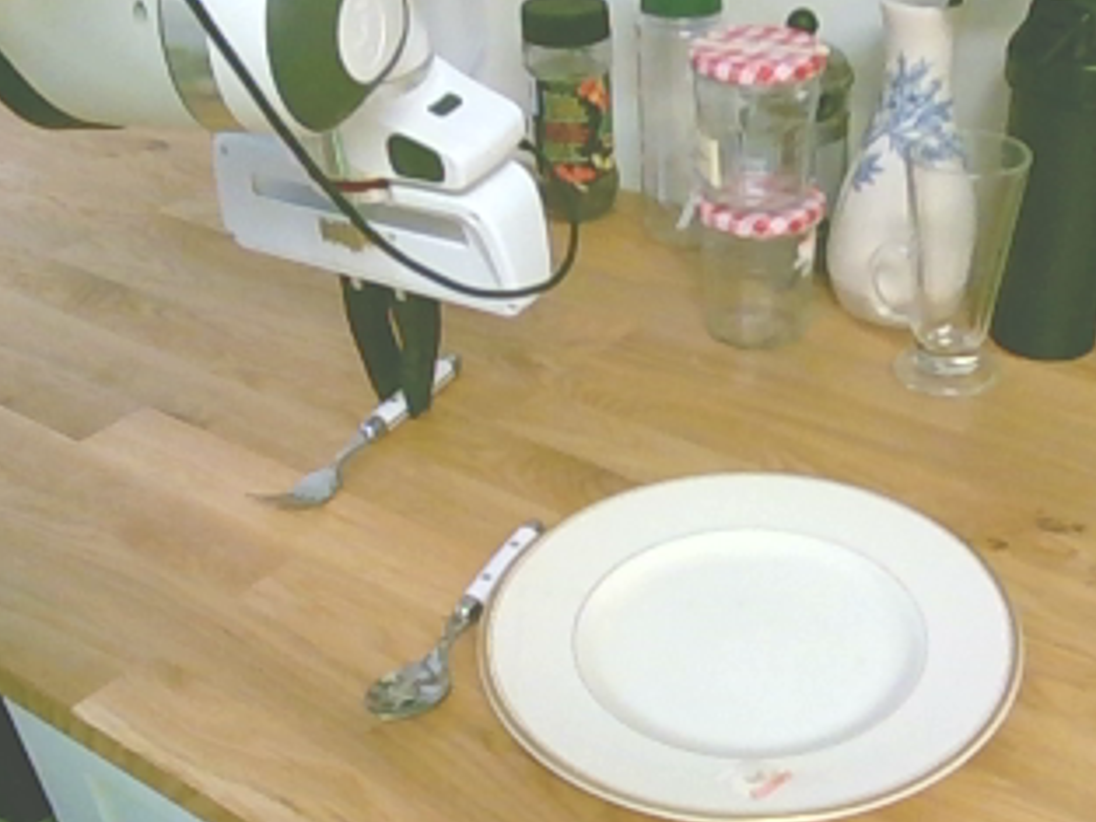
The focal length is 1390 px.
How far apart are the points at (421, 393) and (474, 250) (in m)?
0.13
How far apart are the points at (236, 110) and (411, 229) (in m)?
0.16
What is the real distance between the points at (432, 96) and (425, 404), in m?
0.20
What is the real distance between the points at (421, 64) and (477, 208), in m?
0.08
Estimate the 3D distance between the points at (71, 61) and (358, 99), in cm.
11.6
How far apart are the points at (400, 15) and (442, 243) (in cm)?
12.9
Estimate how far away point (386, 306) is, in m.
0.79
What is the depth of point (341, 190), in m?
0.72
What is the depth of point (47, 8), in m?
0.57
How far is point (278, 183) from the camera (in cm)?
75.9
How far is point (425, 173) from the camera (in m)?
0.69
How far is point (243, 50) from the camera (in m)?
0.56
